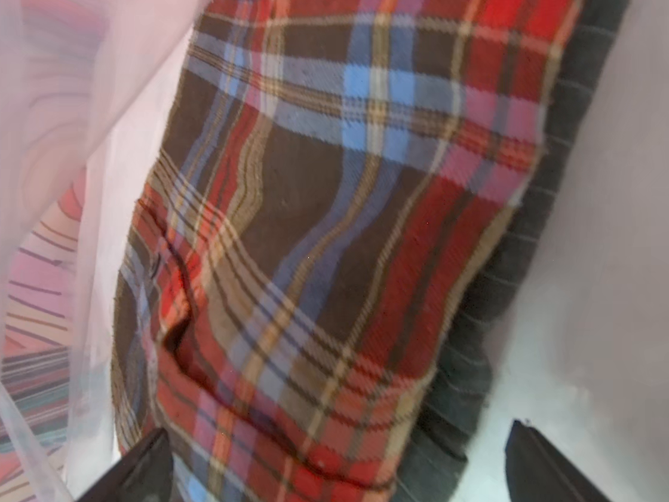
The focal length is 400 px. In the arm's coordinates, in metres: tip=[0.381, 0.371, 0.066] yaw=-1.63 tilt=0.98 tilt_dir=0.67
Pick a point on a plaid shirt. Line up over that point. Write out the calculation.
Plaid shirt: pixel (354, 143)
Spot straight below the gripper: (384, 439)
Offset right in the picture ≈ -0.002 m
Offset up in the picture ≈ 0.073 m
Picture right, in the arm's axes = (cos(yaw), sin(yaw)) = (cos(-1.63), sin(-1.63)) = (-0.059, -0.998)
Picture up, in the arm's axes = (-sin(yaw), cos(yaw)) = (0.998, -0.059)
Move = offset right × picture right + offset up × picture up = -0.002 × (-0.059, -0.998) + 0.073 × (0.998, -0.059) = (0.073, -0.002) m
Goal = tip + move = (0.381, 0.371) + (0.073, -0.002) = (0.454, 0.369) m
Length of the move = √(0.073² + (-0.002)²) = 0.073 m
Already lined up (within 0.02 m)? 0.073 ≥ 0.02, so no
